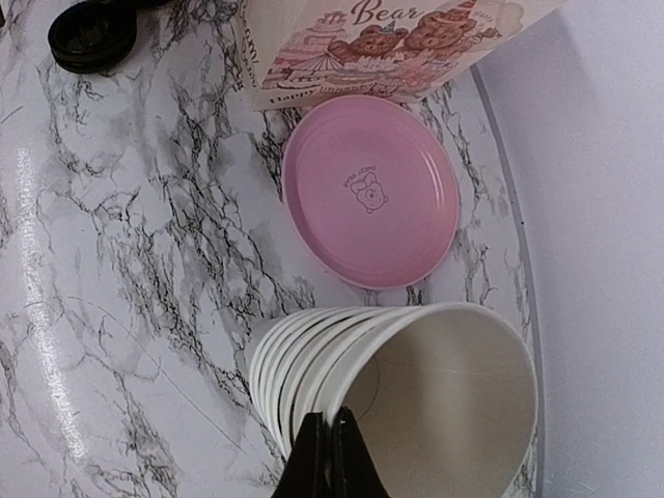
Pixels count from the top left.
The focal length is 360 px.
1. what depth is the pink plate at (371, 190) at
Around 36.2 cm
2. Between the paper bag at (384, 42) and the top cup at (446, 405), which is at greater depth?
The paper bag
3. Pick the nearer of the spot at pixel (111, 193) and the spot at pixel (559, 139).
The spot at pixel (111, 193)
